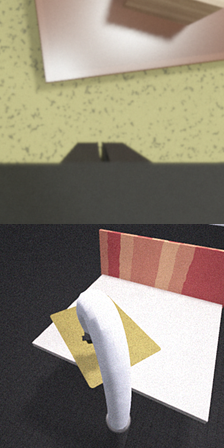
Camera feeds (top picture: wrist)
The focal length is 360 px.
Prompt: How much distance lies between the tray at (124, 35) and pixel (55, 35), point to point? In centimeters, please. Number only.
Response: 3.7

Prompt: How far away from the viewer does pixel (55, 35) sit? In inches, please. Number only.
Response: 7.4

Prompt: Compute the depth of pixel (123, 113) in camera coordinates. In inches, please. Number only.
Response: 7.9

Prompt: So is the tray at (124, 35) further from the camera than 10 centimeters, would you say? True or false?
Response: True.

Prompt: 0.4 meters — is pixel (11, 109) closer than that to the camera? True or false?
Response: True.

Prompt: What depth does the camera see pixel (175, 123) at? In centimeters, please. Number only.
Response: 20.6

